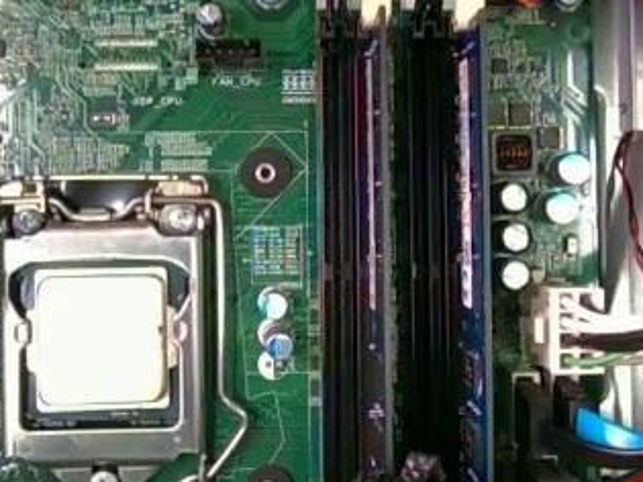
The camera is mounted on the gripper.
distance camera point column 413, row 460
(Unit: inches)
7.4

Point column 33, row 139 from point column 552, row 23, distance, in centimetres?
12.8

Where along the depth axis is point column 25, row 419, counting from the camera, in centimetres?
18.9

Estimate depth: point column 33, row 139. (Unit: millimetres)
192

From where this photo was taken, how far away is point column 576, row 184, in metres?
0.191

